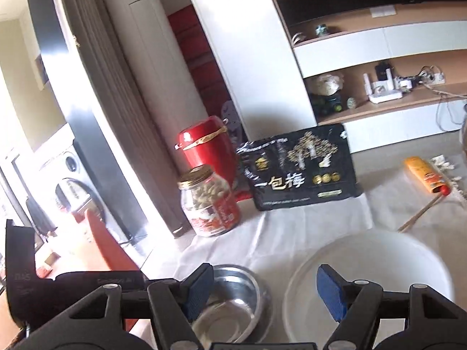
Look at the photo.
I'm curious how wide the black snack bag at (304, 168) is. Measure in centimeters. 16.0 centimeters.
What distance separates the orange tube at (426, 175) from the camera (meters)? 0.481 meters.
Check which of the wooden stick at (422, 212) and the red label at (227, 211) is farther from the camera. The red label.
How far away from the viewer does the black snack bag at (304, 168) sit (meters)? 0.553 meters.
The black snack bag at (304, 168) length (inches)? 9.5 inches.
